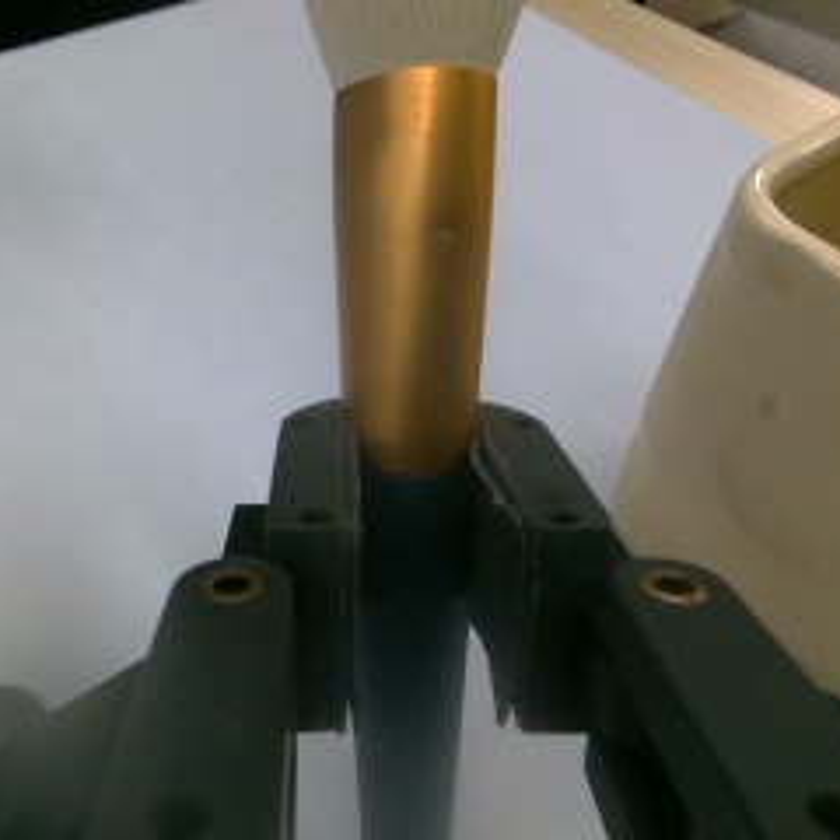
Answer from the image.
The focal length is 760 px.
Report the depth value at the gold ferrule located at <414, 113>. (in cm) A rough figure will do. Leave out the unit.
7
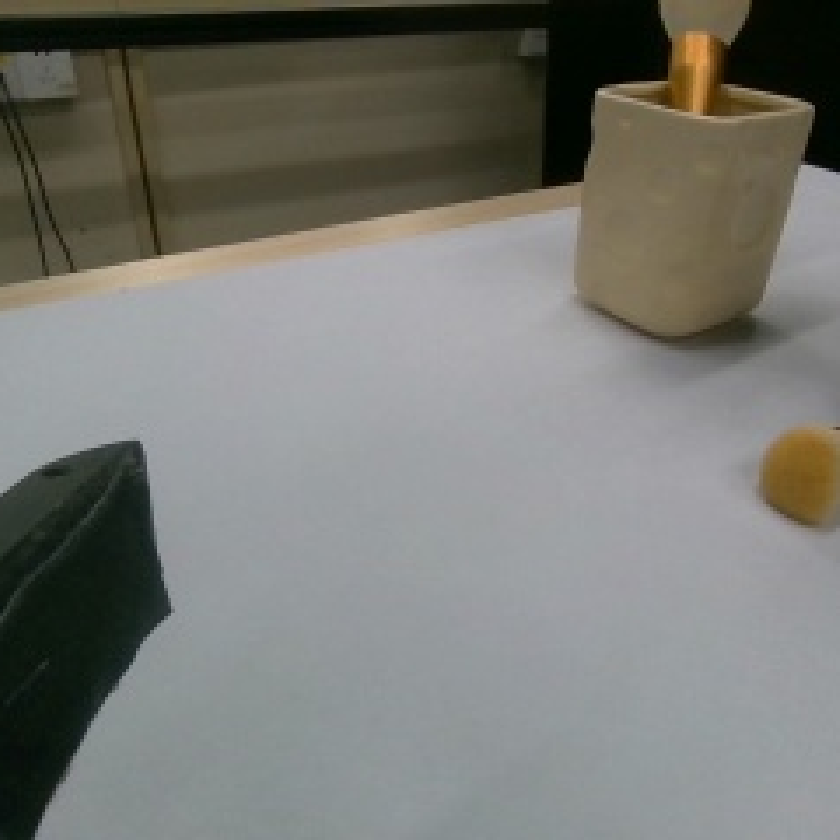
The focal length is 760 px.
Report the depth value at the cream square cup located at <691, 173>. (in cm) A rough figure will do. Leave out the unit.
33
